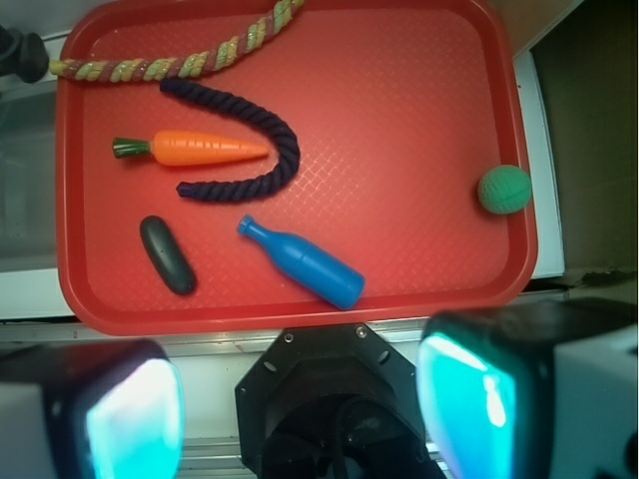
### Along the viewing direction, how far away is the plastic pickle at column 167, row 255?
26.7 cm.

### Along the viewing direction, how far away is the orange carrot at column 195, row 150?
26.8 cm.

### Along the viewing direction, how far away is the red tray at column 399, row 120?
29.2 cm.

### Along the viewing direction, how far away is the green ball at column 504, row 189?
26.1 cm.

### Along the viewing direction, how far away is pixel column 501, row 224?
28.9 cm.

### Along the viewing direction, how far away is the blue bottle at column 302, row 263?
25.9 cm.

